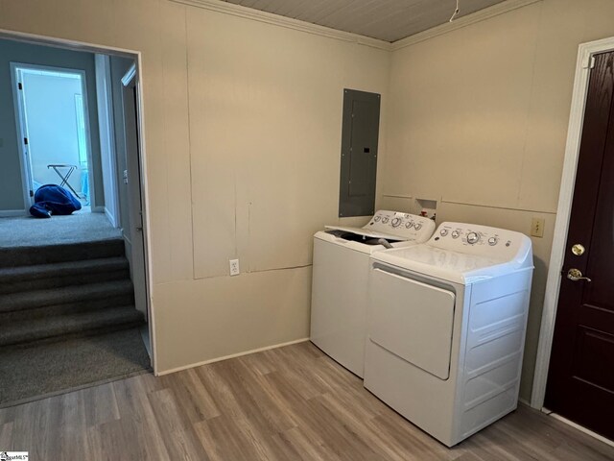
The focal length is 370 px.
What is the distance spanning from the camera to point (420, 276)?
197 centimetres

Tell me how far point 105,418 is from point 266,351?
1.17 meters

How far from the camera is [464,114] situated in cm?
253

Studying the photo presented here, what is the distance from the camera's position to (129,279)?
360cm

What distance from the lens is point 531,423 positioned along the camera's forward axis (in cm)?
213

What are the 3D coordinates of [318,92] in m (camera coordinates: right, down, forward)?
(0.09, -1.05, 2.83)

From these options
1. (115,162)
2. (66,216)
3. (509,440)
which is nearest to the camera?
(509,440)

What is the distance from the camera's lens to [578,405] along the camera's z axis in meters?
2.08

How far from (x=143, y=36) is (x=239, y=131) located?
2.54ft

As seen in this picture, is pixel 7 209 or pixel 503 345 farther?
pixel 7 209

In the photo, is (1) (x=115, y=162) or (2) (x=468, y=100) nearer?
(2) (x=468, y=100)

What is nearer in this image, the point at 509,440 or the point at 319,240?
the point at 509,440

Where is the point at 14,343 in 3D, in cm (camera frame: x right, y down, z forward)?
(-222, 86, 280)

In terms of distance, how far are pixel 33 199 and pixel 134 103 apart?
3833 mm

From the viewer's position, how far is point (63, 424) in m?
2.02

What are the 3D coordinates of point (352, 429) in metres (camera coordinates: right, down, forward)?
(0.25, 1.11, 2.06)

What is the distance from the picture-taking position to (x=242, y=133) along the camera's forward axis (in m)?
2.58

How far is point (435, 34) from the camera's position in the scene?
106 inches

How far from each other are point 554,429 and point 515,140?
168 centimetres

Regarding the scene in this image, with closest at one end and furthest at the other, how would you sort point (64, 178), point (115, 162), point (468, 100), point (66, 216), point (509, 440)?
point (509, 440), point (468, 100), point (115, 162), point (66, 216), point (64, 178)

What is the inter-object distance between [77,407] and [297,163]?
212 centimetres

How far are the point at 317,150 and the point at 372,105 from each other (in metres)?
0.66

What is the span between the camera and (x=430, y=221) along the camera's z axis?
267 centimetres
